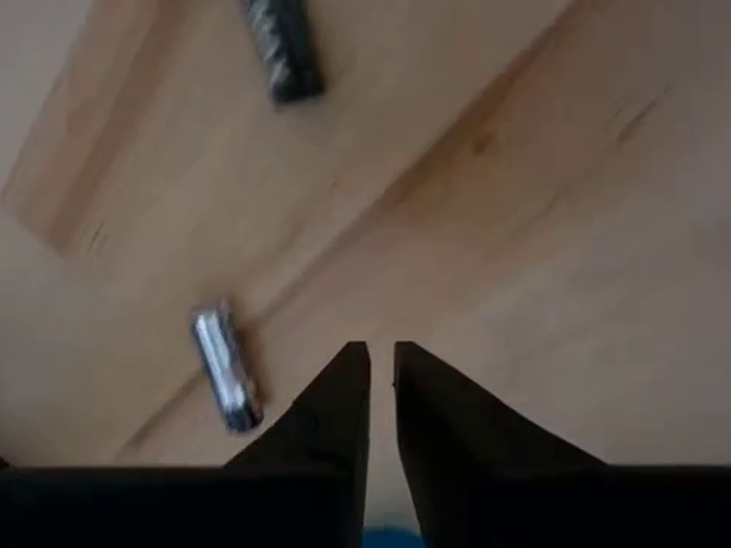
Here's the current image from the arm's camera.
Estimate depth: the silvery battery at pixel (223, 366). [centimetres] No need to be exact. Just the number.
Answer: 17
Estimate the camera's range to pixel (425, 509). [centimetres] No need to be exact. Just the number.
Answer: 8
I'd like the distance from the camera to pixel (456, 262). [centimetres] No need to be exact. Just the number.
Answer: 15
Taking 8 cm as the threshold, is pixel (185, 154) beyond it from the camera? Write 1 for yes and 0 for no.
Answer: 1
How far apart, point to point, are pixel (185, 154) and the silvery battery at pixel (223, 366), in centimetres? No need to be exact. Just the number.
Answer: 7
